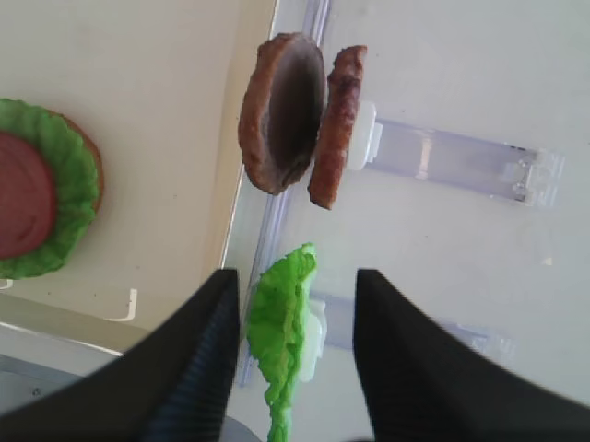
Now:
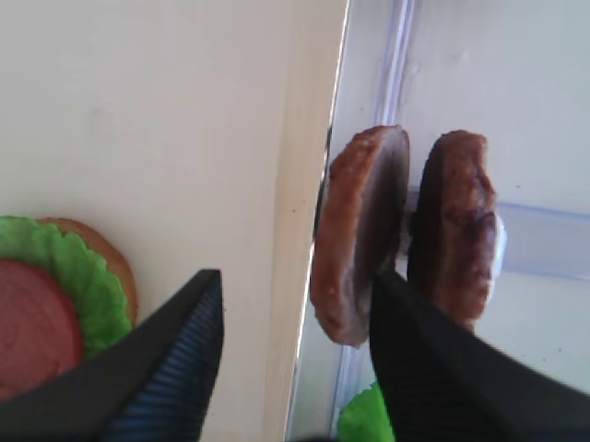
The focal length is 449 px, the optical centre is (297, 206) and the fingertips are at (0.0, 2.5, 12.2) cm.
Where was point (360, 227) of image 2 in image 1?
[274, 87]
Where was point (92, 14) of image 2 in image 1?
out of view
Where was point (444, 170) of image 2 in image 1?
[335, 61]
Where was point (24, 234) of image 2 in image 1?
[16, 114]
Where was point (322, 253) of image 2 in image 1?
[248, 103]
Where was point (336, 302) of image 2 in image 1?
[255, 139]
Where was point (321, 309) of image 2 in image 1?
[245, 148]
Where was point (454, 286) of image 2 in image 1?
[332, 126]
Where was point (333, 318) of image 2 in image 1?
[253, 154]
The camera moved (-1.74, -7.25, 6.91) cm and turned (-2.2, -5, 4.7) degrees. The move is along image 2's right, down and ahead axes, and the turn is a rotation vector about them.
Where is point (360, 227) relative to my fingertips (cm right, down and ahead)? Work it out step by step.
In image 1: (274, 87)
Lens distortion: small
Corrected for the turn = (274, 87) rotated by (2.2, 5, -4.7) degrees = (303, 69)
Disparity in y = 69 - 227 = -158 px
Pixels from centre = 69 - 206 = -137 px
Depth = (focal length * move down - pixels from centre * move ahead) / disparity = (449 * (-7.25) - (-137) * 6.91) / (-158) = (-3255.25 - (-946.67)) / (-158) = -2308.58 / (-158) = 14.6 cm
Right of the camera = (x - centre x) * depth / focal length = (360 - 297) * 14.6 / 449 = 2.0 cm
Down from the camera = (y - centre y) * depth / focal length = (227 - 206) * 14.6 / 449 = 0.7 cm
From the fingertips = (right, down, depth) - fingertips = (2.0, 0.7, 14.6) - (0.0, 2.5, 12.2) = (2.0, -1.8, 2.4) cm
Between the fingers? no
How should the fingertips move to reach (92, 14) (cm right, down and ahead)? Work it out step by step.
In image 1: out of view, so can't triangulate
Depth ~ 23.6 cm
Right of the camera = (x - centre x) * depth / focal length = (92 - 297) * 23.6 / 449 = -10.8 cm
Down from the camera = (y - centre y) * depth / focal length = (14 - 206) * 23.6 / 449 = -10.1 cm
From the fingertips = (right, down, depth) - fingertips = (-10.8, -10.1, 23.6) - (0.0, 2.5, 12.2) = (-10.8, -12.6, 11.4) cm
Between the fingers? no
